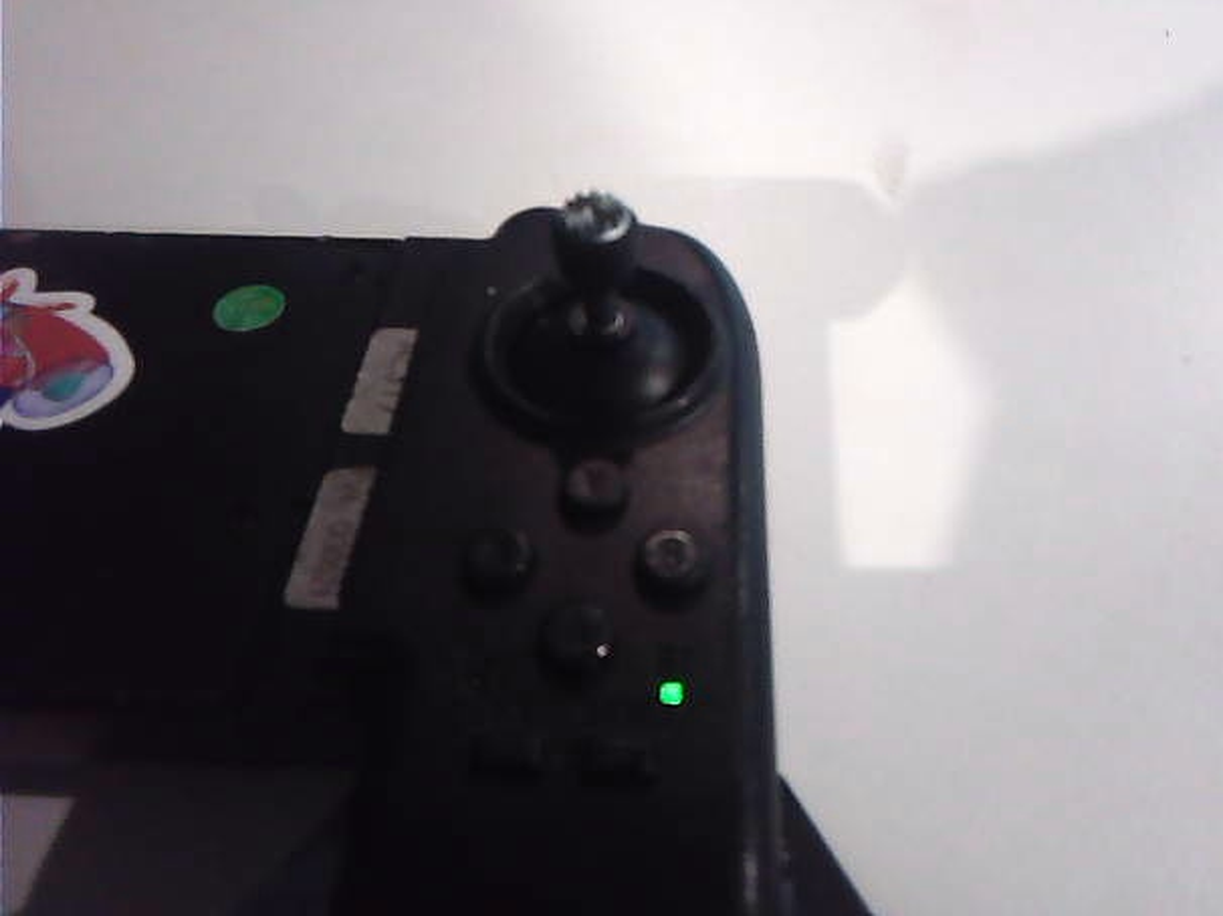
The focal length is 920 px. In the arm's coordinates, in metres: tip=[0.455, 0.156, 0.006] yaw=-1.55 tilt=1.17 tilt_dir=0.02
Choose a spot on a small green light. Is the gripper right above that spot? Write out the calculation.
Small green light: at (671, 697)
Spot straight below the gripper: (571, 785)
Error right in the picture ≈ 0.010 m
Error up in the picture ≈ 0.002 m
Picture right, in the arm's axes = (cos(yaw), sin(yaw)) = (cos(-1.55), sin(-1.55)) = (0.021, -1.000)
Picture up, in the arm's axes = (-sin(yaw), cos(yaw)) = (1.000, 0.021)
Move = error right × picture right + error up × picture up = 0.010 × (0.021, -1.000) + 0.002 × (1.000, 0.021) = (0.002, -0.010) m
Target = tip + move = (0.455, 0.156) + (0.002, -0.010) = (0.457, 0.146) m
Distance to move = √(0.002² + (-0.010)²) = 0.010 m
Lined up (within 0.02 m)? 0.010 < 0.02, so yes
